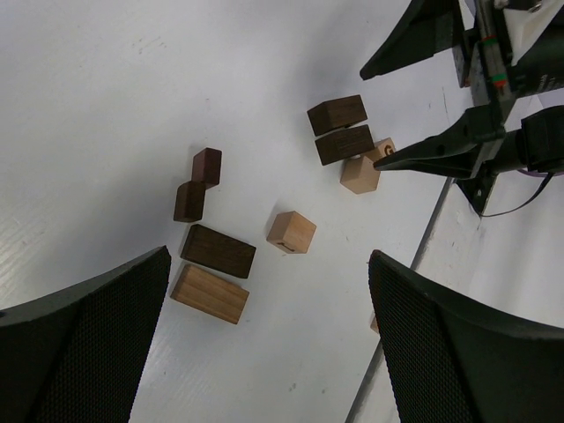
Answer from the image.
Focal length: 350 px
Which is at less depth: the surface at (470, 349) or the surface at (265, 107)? the surface at (470, 349)
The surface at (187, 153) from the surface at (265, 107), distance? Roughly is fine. 10 centimetres
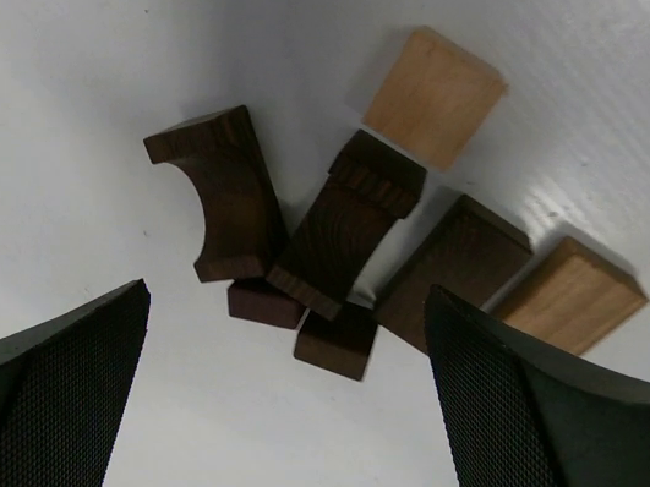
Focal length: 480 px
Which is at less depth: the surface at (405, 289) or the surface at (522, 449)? the surface at (522, 449)
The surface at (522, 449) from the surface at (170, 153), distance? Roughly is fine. 14 centimetres
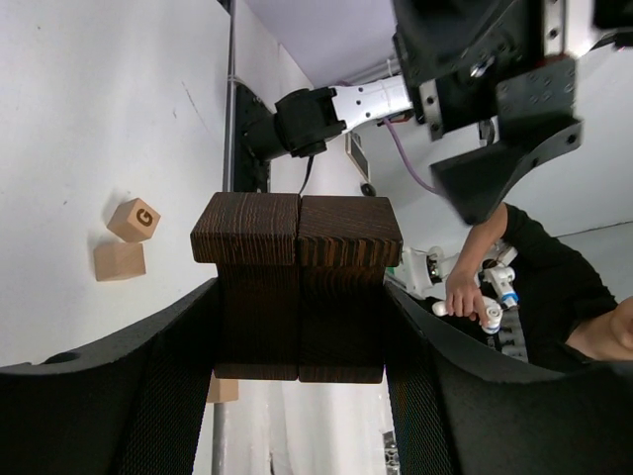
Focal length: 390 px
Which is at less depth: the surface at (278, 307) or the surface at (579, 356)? the surface at (278, 307)
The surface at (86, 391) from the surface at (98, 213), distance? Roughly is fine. 34 centimetres
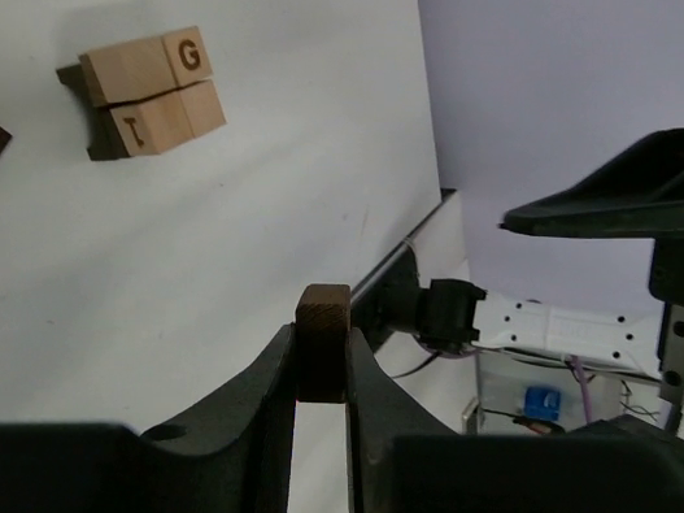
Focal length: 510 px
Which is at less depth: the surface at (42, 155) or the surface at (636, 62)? the surface at (42, 155)
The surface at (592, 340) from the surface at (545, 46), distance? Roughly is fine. 41 centimetres
